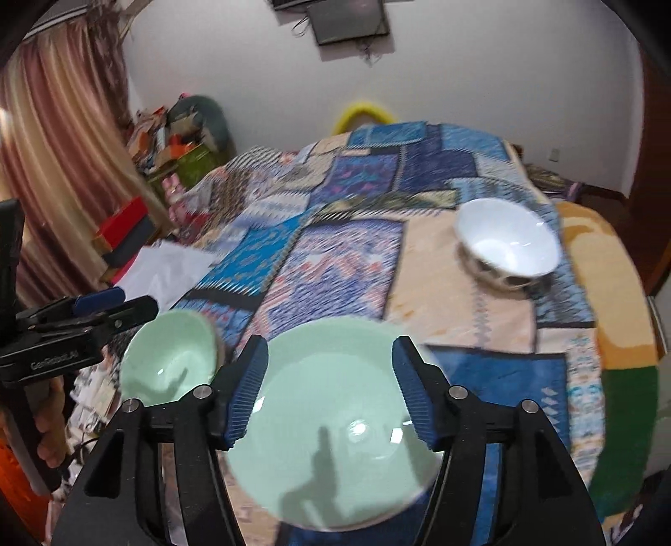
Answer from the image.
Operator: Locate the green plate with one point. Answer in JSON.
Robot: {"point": [335, 441]}
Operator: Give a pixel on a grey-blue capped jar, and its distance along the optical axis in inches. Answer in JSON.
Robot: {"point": null, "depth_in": null}
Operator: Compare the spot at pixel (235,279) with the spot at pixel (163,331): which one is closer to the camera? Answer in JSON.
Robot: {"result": "spot at pixel (163,331)"}
